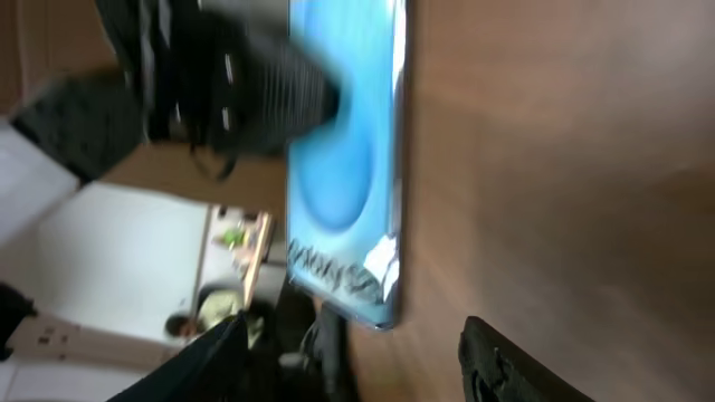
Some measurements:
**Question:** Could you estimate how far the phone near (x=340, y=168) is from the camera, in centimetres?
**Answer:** 12.5 centimetres

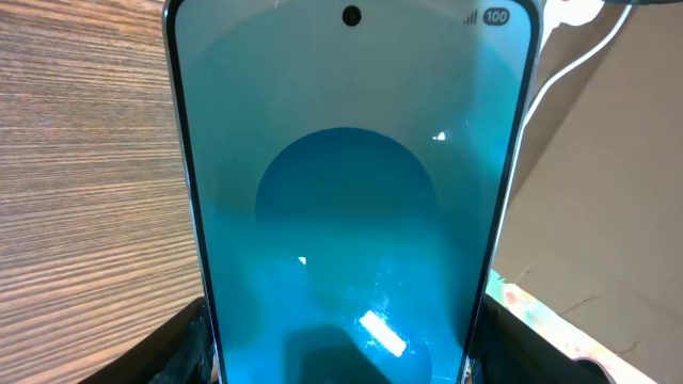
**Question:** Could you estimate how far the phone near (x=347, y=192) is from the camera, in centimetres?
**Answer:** 8.0 centimetres

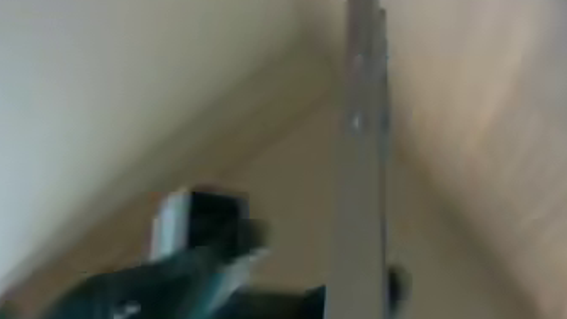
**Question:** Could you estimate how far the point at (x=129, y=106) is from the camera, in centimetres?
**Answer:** 81.0 centimetres

